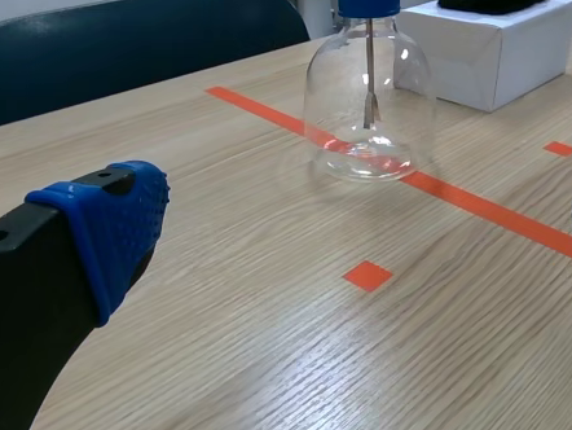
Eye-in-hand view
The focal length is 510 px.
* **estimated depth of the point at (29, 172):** 0.404 metres
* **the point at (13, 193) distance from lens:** 0.377 metres
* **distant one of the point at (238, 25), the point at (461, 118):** The point at (238, 25)
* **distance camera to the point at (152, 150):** 0.422 metres
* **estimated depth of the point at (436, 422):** 0.198 metres
